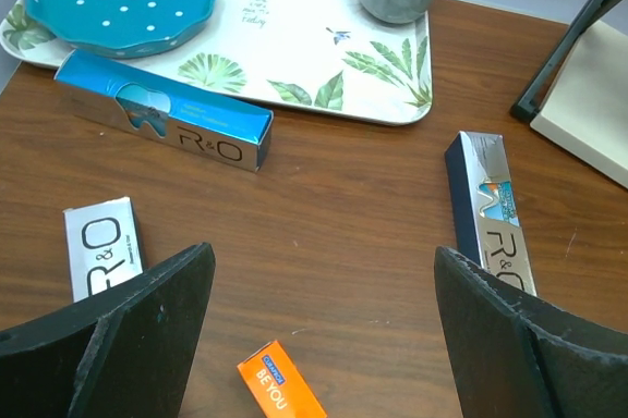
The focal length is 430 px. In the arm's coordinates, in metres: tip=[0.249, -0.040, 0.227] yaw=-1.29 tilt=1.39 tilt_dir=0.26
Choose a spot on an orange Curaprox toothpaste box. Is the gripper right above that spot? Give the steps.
Orange Curaprox toothpaste box: at (291, 407)
Where the gripper would land: (290, 351)
Offset right in the picture ~ 0.003 m
Offset up in the picture ~ -0.036 m
Picture right, in the arm's axes = (cos(yaw), sin(yaw)) = (cos(-1.29), sin(-1.29)) = (0.277, -0.961)
Picture up, in the arm's axes = (-sin(yaw), cos(yaw)) = (0.961, 0.277)
Move = offset right * picture right + offset up * picture up = 0.003 * (0.277, -0.961) + (-0.036) * (0.961, 0.277) = (-0.034, -0.013) m
Target = tip + move = (0.249, -0.040) + (-0.034, -0.013) = (0.215, -0.053) m
Distance to move = sqrt((-0.034)**2 + (-0.013)**2) = 0.036 m
Lined up (within 0.02 m)? 0.036 >= 0.02, so no
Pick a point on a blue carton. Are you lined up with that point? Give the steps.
Blue carton: at (124, 97)
Where the gripper would land: (290, 351)
Offset right in the picture ~ -0.159 m
Offset up in the picture ~ 0.201 m
Picture right, in the arm's axes = (cos(yaw), sin(yaw)) = (cos(-1.29), sin(-1.29)) = (0.277, -0.961)
Picture up, in the arm's axes = (-sin(yaw), cos(yaw)) = (0.961, 0.277)
Move = offset right * picture right + offset up * picture up = -0.159 * (0.277, -0.961) + 0.201 * (0.961, 0.277) = (0.149, 0.208) m
Target = tip + move = (0.249, -0.040) + (0.149, 0.208) = (0.398, 0.168) m
Distance to move = sqrt(0.149**2 + 0.208**2) = 0.256 m
Lined up (within 0.02 m)? 0.256 >= 0.02, so no
